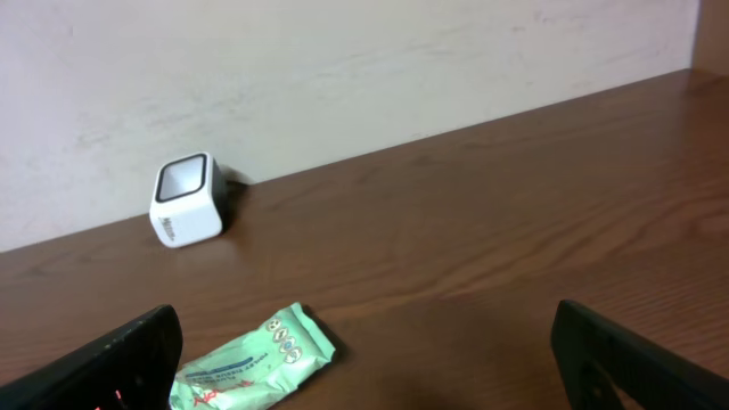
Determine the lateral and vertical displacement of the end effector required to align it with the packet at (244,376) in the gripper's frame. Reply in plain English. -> You'd move 8.5 centimetres left and 15.3 centimetres down.
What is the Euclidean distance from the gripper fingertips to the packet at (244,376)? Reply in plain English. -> Around 21.1 centimetres to the packet at (244,376).
